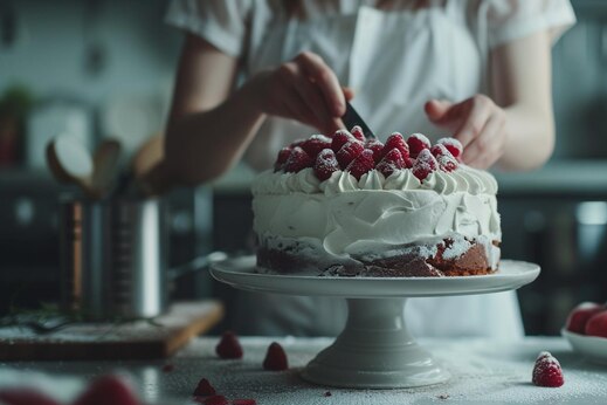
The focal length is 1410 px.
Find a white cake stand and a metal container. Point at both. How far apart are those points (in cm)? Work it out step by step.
White cake stand: pixel (374, 320), depth ~ 134.3 cm
Metal container: pixel (114, 258), depth ~ 162.1 cm
Offset in the image plane ~ 30.1 cm
Depth offset = 162.1 - 134.3 = 27.8 cm
Straight-line distance = sqrt(offset in the image plane**2 + depth offset**2) = sqrt(30.1**2 + 27.8**2) = 41.0 cm
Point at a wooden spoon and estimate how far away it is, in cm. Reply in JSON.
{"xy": [70, 162], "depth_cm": 161.4}
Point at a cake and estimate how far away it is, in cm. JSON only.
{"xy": [376, 210], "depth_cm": 126.7}
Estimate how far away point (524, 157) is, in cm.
159.0
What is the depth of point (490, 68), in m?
1.68
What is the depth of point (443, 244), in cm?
128.8
